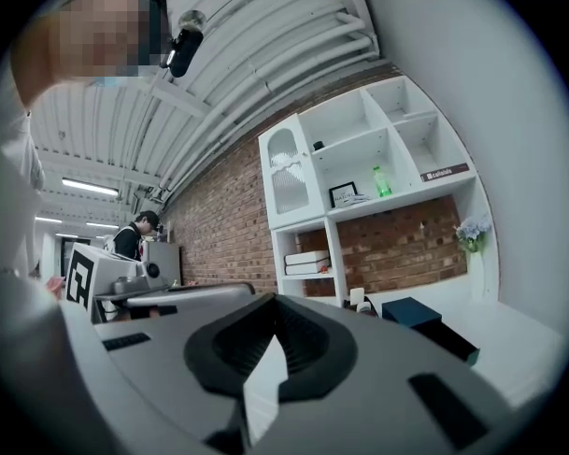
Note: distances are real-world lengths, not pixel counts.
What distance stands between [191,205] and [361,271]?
7.775 ft

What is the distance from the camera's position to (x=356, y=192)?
0.738 meters

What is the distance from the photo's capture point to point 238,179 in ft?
4.594

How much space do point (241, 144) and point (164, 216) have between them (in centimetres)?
287.8

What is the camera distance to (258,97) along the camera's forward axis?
1.005m

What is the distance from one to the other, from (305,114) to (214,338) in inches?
38.95

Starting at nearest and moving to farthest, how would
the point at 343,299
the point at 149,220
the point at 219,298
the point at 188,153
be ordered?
the point at 219,298, the point at 343,299, the point at 149,220, the point at 188,153

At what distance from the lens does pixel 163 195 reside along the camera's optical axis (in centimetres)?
222.3

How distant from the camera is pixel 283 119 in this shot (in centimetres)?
118.3

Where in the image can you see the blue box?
(412, 311)

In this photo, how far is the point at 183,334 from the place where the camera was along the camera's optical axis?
0.044 meters

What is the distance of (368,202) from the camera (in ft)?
1.681

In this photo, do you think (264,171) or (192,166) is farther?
(192,166)

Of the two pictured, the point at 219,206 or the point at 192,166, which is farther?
the point at 192,166

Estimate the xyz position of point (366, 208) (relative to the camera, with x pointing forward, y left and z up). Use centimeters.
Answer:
(57.4, -36.3, 8.2)

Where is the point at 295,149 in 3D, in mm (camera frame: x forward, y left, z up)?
(695, -63, 414)

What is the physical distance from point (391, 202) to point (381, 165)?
0.998 feet

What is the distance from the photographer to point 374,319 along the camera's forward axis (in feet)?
0.213
